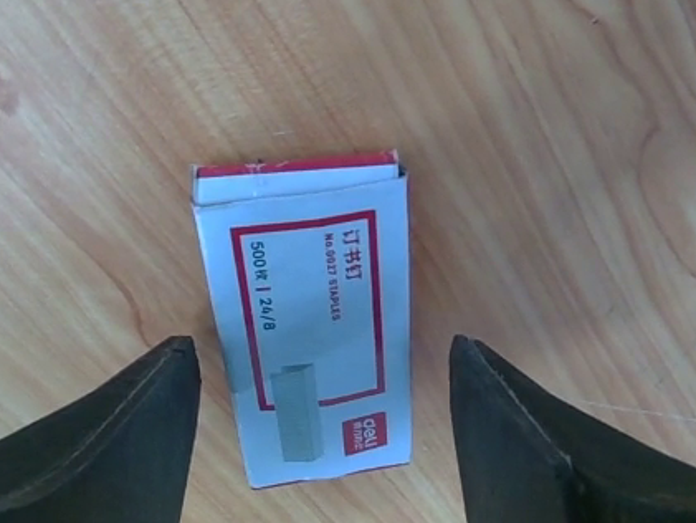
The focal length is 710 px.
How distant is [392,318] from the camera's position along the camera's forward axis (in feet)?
0.469

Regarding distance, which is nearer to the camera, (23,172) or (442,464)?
(23,172)

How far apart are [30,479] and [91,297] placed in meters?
0.077

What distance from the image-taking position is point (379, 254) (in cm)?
13.5

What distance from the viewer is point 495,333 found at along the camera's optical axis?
162 mm

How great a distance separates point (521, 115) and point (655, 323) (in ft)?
0.208

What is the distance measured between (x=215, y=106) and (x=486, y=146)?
5.2 cm

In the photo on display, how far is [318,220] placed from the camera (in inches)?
5.13

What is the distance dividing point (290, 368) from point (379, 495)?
2.37 inches

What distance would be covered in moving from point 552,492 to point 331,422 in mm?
76

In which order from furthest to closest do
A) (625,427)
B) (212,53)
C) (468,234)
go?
(625,427), (468,234), (212,53)

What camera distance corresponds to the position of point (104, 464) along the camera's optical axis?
89mm

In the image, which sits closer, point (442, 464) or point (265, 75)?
point (265, 75)

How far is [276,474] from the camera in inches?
6.31

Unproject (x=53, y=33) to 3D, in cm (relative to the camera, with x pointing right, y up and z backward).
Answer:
(-5.1, 3.9, -12.0)

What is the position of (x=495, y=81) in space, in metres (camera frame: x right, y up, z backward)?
(0.027, 0.033, -0.132)

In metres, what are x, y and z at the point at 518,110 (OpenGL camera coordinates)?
(0.032, 0.029, -0.136)

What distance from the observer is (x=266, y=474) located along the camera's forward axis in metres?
0.160

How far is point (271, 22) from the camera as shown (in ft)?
0.403

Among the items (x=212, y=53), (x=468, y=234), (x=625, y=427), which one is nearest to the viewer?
(x=212, y=53)

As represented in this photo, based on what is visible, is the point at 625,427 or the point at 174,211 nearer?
the point at 174,211

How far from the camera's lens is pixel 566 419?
9.7cm

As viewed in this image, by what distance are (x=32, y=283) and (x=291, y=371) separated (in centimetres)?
5.7
